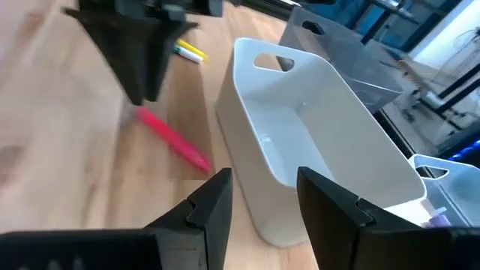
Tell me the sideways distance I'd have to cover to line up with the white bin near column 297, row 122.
2.4 inches right
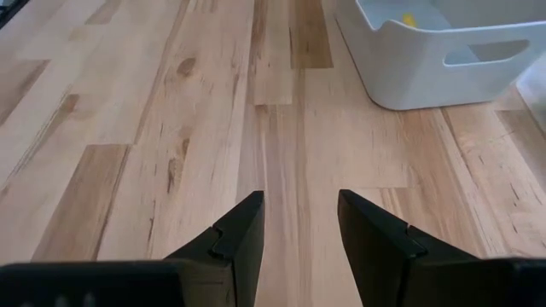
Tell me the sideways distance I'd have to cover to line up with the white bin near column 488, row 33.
5.0 inches right
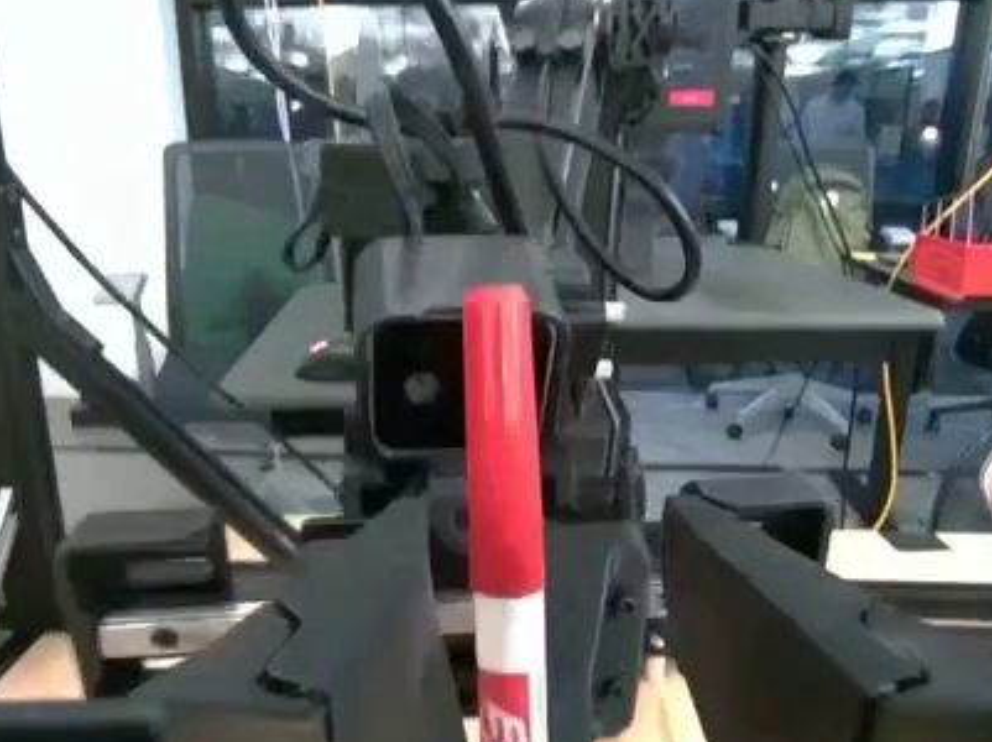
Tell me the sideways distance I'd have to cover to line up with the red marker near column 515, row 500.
0.2 inches left
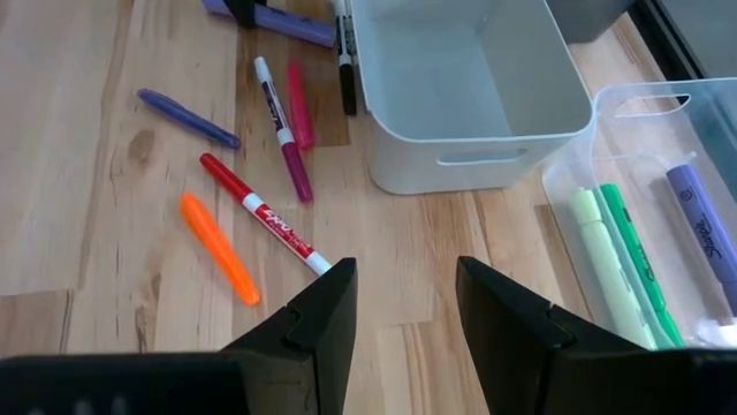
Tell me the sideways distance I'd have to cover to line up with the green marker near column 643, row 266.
6.7 inches right
